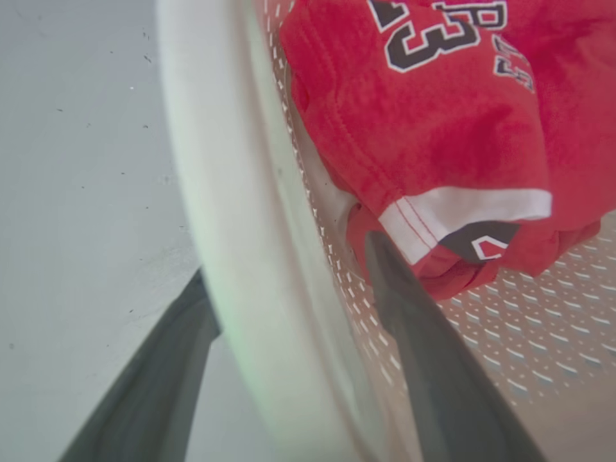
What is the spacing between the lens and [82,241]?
0.22 metres

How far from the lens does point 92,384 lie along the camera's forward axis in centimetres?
24.6

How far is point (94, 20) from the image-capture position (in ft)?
0.63

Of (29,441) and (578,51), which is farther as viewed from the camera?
(29,441)

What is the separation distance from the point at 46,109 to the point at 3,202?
0.07 metres

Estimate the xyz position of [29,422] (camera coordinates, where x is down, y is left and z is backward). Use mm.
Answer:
(157, 228, -249)

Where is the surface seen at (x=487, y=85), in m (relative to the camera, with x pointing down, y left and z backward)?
(-0.058, -0.071, -0.120)

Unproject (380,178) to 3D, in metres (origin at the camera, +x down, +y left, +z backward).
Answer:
(-0.026, -0.037, -0.157)

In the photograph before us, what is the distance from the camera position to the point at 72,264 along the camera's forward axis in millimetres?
226

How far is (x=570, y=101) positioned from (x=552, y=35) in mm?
28

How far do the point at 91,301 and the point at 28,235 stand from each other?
0.06m

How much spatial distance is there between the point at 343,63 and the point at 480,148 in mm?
72

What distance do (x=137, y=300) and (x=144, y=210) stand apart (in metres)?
0.07

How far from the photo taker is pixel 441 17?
122 mm

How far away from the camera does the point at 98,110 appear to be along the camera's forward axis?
0.20 m

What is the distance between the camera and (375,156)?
15.2cm

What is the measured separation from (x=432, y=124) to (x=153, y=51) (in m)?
0.18

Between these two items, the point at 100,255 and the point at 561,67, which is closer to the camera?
the point at 561,67

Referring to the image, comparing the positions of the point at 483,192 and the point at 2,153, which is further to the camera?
the point at 2,153

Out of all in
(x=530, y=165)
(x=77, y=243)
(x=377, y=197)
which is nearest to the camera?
(x=530, y=165)

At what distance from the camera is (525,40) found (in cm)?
12.7

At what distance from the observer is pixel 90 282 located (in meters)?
0.23

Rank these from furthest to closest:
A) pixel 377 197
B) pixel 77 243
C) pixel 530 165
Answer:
pixel 77 243, pixel 377 197, pixel 530 165
